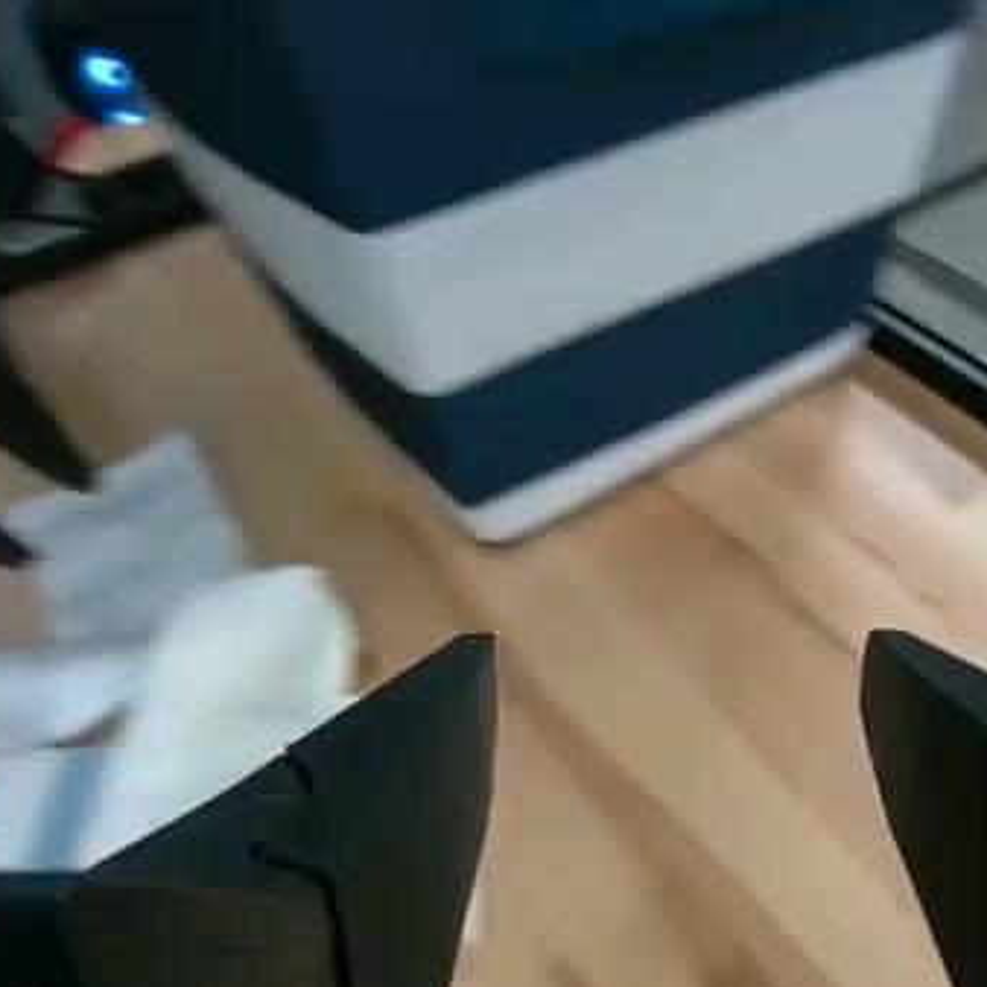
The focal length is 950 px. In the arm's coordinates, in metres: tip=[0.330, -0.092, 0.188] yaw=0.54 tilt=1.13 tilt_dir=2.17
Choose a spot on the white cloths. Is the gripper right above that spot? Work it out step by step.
White cloths: pixel (124, 658)
Where the gripper would land: below the picture
Offset right in the picture ~ -0.212 m
Offset up in the picture ~ 0.144 m
Picture right, in the arm's axes = (cos(yaw), sin(yaw)) = (cos(0.54), sin(0.54)) = (0.858, 0.514)
Picture up, in the arm's axes = (-sin(yaw), cos(yaw)) = (-0.514, 0.858)
Move = offset right * picture right + offset up * picture up = -0.212 * (0.858, 0.514) + 0.144 * (-0.514, 0.858) = (-0.256, 0.015) m
Goal = tip + move = (0.330, -0.092) + (-0.256, 0.015) = (0.074, -0.077) m
Distance to move = sqrt((-0.256)**2 + 0.015**2) = 0.256 m
Lined up (within 0.02 m)? 0.256 >= 0.02, so no
